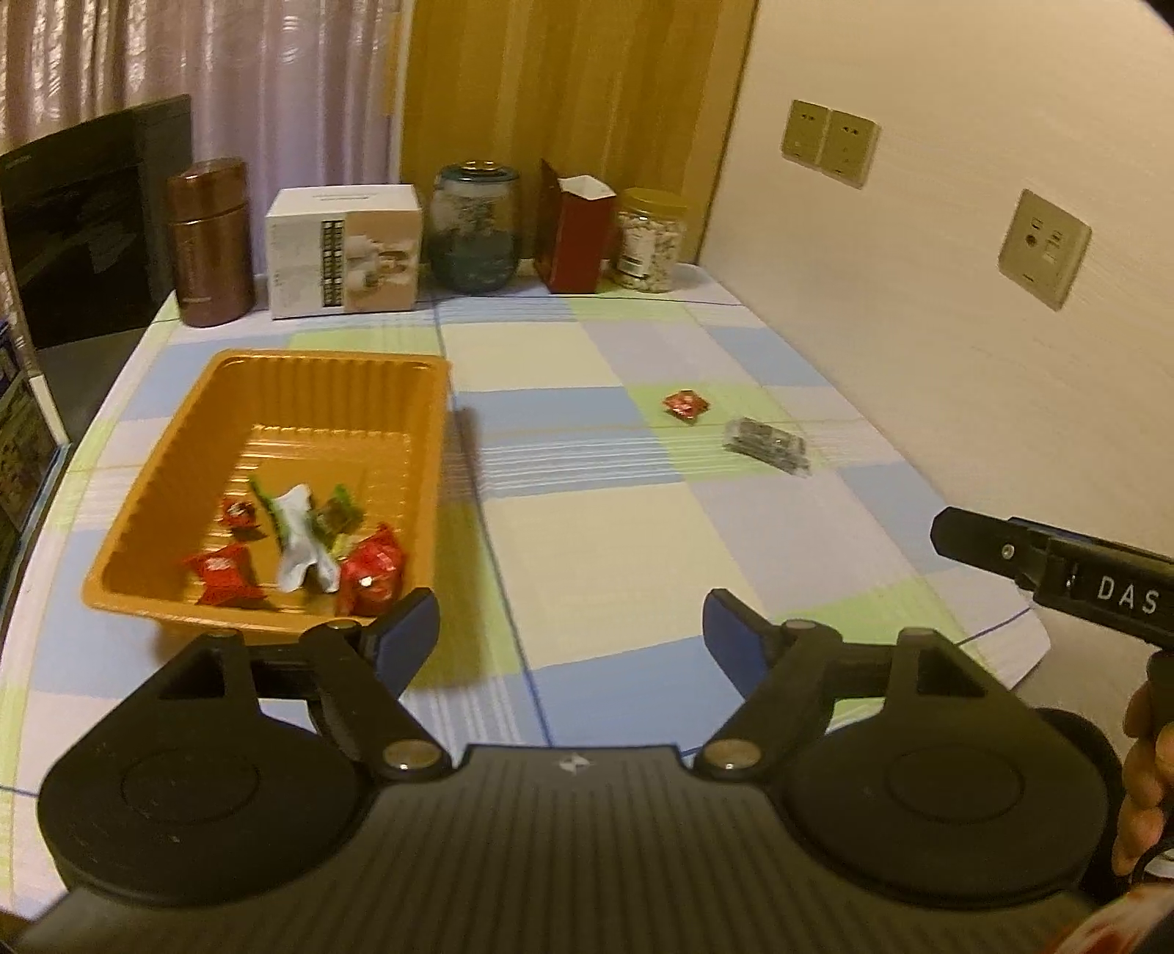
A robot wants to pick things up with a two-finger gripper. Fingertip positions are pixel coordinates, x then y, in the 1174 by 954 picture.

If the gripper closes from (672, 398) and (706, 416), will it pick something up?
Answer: Yes

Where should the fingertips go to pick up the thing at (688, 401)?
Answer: [[644, 407], [724, 409]]

